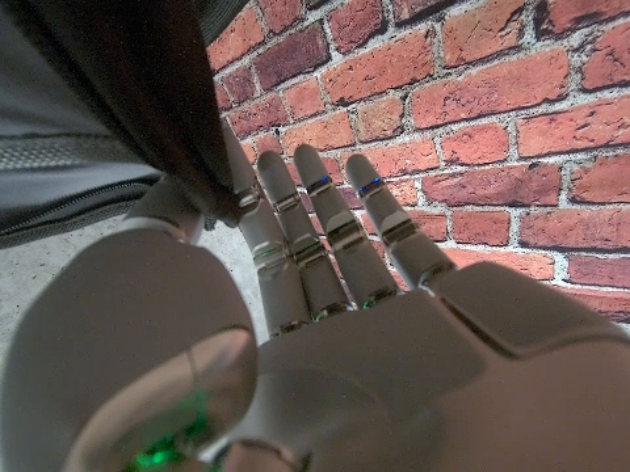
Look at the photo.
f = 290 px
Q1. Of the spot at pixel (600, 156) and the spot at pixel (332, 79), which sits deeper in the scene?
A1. The spot at pixel (332, 79).

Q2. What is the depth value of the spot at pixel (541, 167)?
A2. About 437 millimeters.

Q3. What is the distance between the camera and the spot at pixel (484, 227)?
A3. About 522 millimeters.

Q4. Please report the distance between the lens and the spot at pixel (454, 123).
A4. About 459 millimeters.

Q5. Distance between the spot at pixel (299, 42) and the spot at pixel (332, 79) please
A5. About 82 millimeters.

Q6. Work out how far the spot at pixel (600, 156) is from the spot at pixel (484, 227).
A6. About 164 millimeters.

